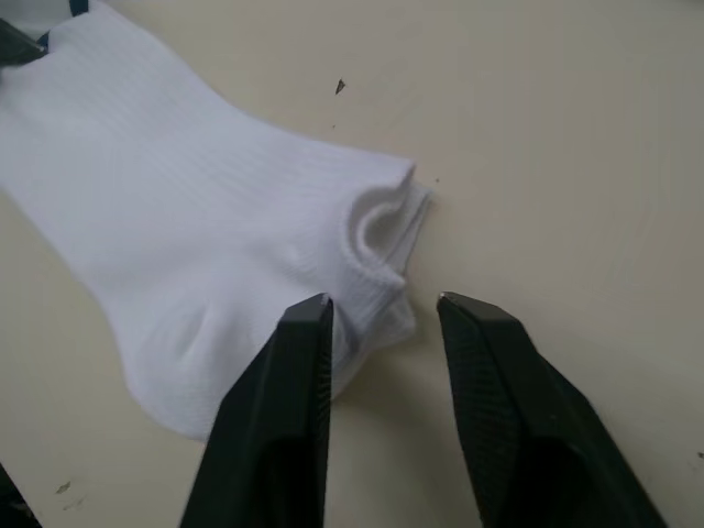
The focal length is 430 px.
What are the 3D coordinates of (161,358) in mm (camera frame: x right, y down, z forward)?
(-48, 25, 108)

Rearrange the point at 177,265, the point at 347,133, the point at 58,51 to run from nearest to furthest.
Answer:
1. the point at 177,265
2. the point at 347,133
3. the point at 58,51

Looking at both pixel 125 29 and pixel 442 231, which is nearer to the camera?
pixel 442 231

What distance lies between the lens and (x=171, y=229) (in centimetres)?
13.9

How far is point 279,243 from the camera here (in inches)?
4.66

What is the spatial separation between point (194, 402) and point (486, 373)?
0.222 ft

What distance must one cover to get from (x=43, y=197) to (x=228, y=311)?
11.0 centimetres

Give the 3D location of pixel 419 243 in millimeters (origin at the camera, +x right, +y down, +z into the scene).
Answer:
(21, -5, 133)

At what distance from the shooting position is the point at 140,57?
0.187m

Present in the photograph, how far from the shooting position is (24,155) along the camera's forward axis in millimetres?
175

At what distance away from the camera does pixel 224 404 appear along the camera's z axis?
0.065 m

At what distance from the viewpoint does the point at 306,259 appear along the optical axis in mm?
109

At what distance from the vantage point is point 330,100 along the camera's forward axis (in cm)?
16.7

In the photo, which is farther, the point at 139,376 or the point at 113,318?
the point at 113,318

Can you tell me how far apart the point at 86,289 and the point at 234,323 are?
7.4 cm

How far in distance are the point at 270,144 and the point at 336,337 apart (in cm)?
8.0

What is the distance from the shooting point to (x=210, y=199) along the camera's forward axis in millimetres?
141

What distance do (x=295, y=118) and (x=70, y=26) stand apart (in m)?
0.124

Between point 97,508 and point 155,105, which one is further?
point 155,105

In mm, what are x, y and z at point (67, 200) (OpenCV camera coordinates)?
(-108, -22, 161)

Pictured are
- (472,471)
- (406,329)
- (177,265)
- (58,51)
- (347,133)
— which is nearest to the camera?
(472,471)

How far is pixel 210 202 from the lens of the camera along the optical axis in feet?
0.460

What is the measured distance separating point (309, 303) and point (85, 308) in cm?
10.0
